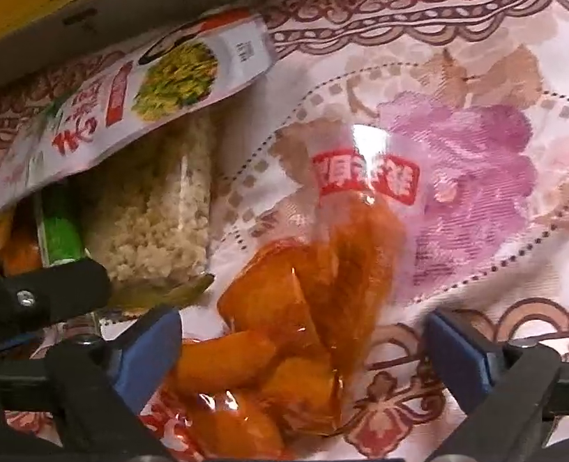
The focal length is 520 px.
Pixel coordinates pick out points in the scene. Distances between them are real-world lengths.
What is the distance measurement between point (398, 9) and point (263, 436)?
195mm

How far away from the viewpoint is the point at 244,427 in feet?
0.463

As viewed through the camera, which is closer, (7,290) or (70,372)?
(70,372)

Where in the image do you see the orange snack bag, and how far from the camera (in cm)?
(298, 327), 14.8 cm

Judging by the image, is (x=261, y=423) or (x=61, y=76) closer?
(x=261, y=423)

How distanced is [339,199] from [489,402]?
0.086 m

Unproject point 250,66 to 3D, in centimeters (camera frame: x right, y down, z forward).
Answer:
(-1.4, -6.4, 19.8)

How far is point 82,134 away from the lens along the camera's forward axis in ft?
0.700

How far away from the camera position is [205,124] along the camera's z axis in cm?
21.7

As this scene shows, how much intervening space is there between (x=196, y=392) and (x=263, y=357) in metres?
0.023

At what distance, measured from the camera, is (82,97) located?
23.7cm

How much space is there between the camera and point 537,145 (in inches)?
6.61

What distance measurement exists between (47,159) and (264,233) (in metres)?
0.105

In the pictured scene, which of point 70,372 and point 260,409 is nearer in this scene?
point 70,372

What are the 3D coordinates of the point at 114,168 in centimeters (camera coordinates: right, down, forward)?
(-7.6, -2.7, 22.2)

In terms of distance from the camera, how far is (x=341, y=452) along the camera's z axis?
156 millimetres

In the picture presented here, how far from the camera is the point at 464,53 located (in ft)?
0.667

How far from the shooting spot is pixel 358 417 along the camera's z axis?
158 mm
